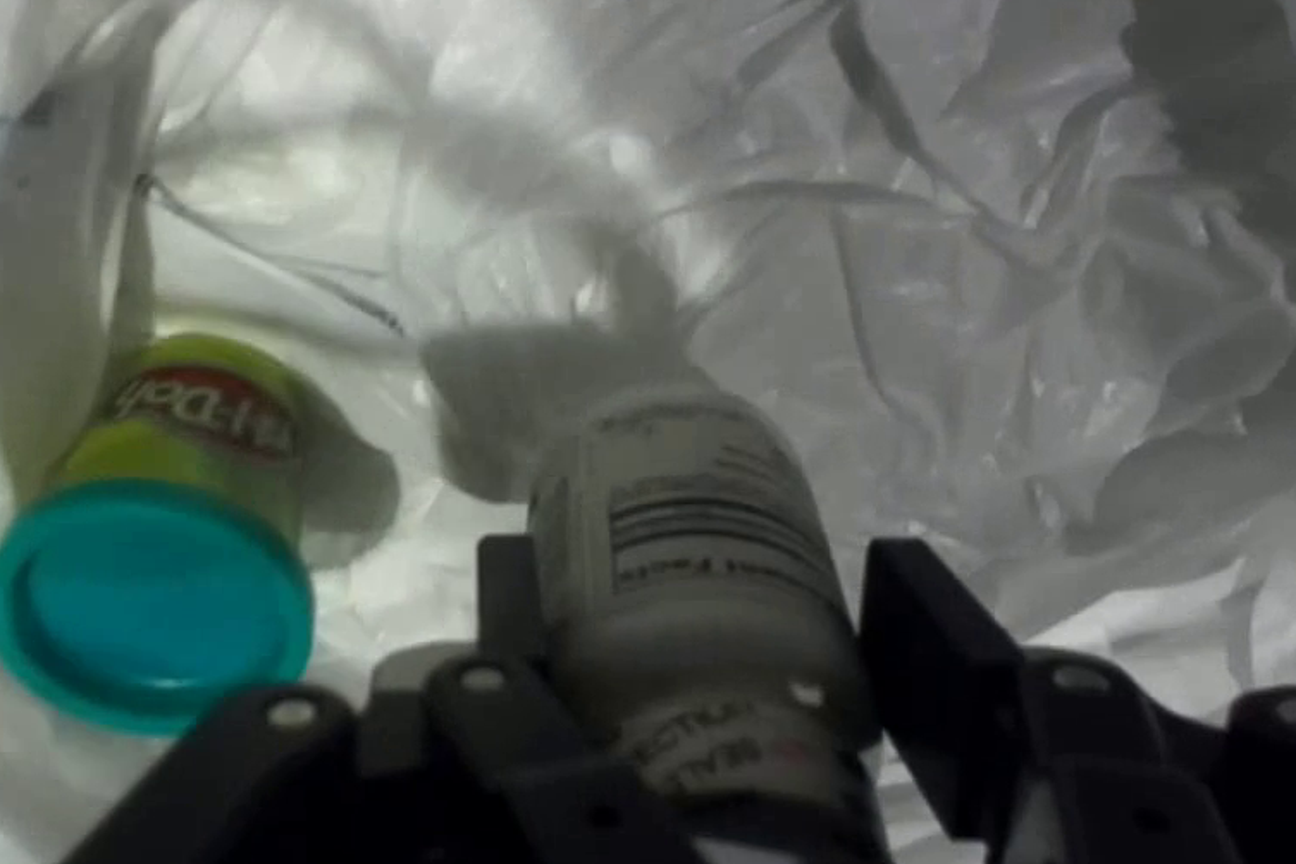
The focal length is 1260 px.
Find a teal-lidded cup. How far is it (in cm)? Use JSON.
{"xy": [150, 599], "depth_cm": 18.5}
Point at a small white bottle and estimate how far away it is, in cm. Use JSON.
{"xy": [672, 503], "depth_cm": 15.0}
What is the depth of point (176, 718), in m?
0.199
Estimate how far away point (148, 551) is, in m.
0.180
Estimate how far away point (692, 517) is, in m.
0.148
